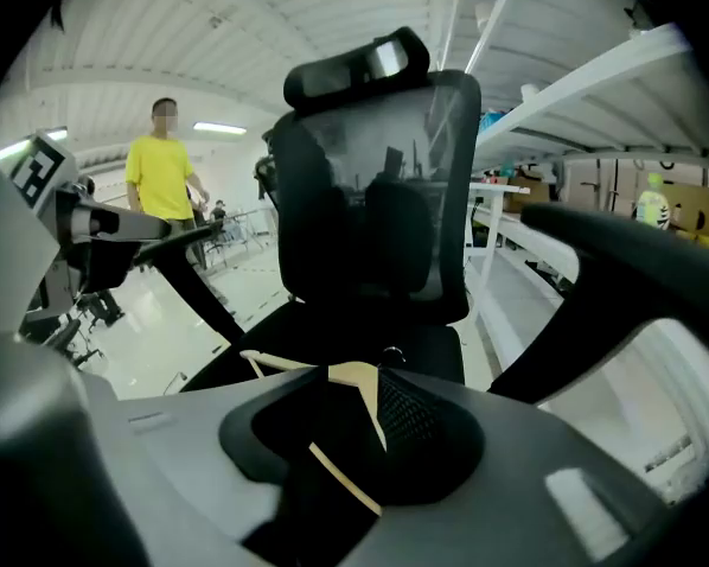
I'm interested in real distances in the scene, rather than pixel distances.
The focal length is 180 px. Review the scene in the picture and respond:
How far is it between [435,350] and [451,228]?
0.220m

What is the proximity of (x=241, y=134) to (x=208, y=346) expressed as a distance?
15.155 ft

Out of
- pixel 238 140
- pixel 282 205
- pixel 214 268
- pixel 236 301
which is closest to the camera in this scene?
pixel 282 205

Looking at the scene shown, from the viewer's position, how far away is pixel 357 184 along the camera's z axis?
0.338 meters

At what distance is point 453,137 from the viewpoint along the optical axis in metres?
0.240

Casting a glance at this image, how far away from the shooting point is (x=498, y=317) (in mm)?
661

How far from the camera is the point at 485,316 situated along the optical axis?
693mm

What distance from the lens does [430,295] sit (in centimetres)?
35.3

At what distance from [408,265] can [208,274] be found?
2.812 metres

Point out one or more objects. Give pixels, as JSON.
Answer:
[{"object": "yellow shirt", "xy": [164, 179]}]

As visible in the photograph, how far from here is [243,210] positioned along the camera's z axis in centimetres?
380.7

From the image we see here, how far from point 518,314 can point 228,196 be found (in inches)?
218.18

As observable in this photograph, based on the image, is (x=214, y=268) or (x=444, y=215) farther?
(x=214, y=268)

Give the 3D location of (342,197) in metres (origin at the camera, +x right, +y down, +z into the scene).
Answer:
(-0.027, -0.182, 0.356)

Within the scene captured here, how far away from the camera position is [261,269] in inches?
80.11

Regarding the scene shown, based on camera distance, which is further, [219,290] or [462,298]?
[219,290]

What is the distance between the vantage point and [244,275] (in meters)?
1.932

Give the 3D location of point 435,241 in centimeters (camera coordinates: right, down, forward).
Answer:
(15.1, -7.9, 31.1)
